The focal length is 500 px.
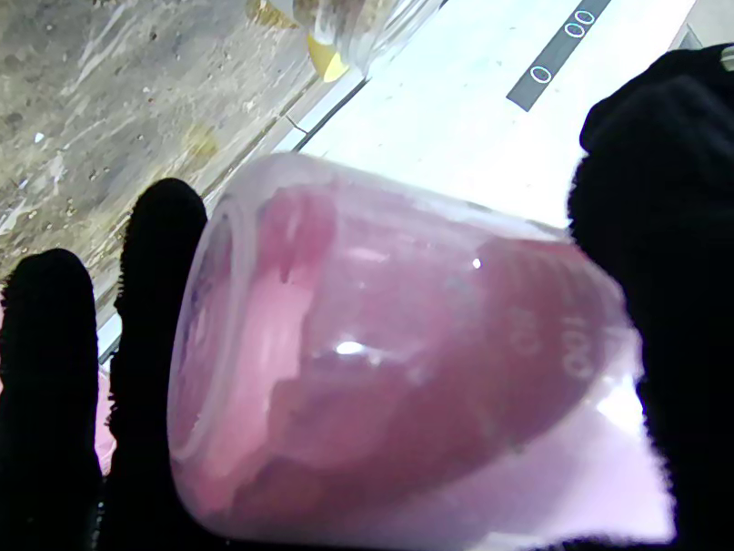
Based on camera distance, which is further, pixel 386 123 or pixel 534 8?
pixel 534 8

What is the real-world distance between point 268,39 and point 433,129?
371mm

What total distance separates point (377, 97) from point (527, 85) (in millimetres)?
211

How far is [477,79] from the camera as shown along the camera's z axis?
71.3 cm

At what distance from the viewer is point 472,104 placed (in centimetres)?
69.6

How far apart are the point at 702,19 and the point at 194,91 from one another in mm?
981

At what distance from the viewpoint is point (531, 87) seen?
0.727m

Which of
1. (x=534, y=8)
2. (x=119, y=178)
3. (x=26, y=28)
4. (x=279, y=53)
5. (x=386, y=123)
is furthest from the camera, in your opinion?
(x=534, y=8)

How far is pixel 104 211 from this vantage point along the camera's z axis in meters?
0.277

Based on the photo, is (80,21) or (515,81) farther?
(515,81)

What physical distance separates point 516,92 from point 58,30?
663 mm

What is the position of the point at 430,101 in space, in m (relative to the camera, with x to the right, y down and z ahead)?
(0.079, -0.228, 0.684)

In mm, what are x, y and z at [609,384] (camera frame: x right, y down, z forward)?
(35, 16, 80)

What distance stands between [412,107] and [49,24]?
0.571 m

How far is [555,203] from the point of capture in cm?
66.9

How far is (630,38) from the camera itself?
2.648ft

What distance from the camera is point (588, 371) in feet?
0.259

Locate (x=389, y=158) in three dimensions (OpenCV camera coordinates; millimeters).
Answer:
(25, -146, 640)

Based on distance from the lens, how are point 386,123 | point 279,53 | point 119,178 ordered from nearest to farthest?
point 119,178, point 279,53, point 386,123

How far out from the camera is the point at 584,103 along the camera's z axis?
29.06 inches

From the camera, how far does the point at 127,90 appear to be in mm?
211

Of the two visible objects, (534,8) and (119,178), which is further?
(534,8)

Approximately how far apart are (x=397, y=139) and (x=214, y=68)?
396 mm
